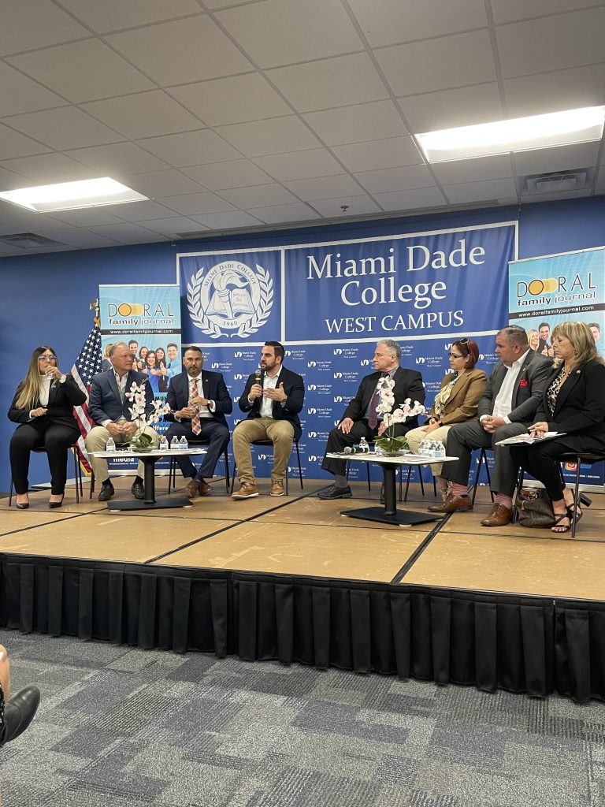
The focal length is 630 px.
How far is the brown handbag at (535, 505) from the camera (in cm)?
364.6
